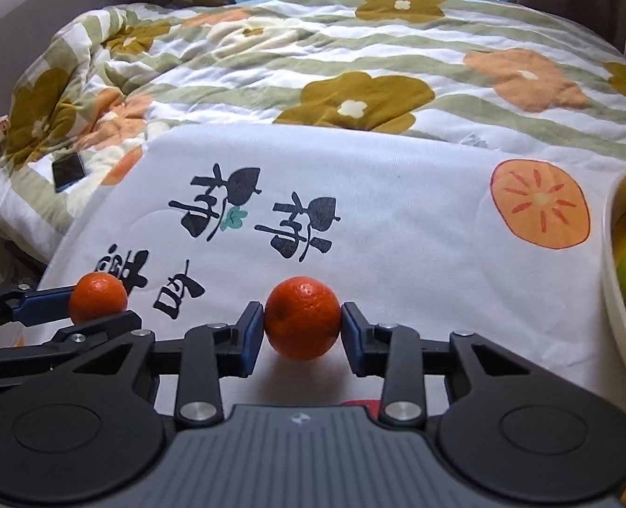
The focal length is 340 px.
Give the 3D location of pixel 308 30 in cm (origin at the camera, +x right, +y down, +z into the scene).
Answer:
(-0.7, -60.2, 80.3)

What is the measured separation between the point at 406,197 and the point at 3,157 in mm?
1050

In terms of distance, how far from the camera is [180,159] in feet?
0.93

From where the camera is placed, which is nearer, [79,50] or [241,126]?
[241,126]

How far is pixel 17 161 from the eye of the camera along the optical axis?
2.144ft

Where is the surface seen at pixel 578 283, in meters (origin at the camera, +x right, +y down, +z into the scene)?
(0.165, 0.022, 0.170)

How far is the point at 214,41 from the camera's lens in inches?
32.27

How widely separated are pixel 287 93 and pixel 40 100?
2.203 feet

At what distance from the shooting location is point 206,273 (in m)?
0.22

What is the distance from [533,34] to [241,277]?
0.99 metres

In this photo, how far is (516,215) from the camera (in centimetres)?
20.4

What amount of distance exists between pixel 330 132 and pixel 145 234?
168mm

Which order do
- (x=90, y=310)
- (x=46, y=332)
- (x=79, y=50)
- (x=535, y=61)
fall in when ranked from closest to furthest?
(x=90, y=310)
(x=46, y=332)
(x=535, y=61)
(x=79, y=50)

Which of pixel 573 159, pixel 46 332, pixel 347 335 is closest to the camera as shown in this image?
pixel 347 335

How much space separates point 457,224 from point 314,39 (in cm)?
78.4

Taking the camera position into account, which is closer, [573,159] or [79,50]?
[573,159]

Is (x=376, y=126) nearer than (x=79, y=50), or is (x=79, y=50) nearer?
(x=376, y=126)

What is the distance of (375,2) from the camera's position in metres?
0.84

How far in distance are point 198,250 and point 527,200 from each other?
0.23m

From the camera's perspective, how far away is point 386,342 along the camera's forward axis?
0.334 feet

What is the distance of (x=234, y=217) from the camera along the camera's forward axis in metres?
0.24

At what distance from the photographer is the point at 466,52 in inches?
25.31

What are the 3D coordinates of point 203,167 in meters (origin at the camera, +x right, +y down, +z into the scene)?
(-0.090, -0.071, 0.272)
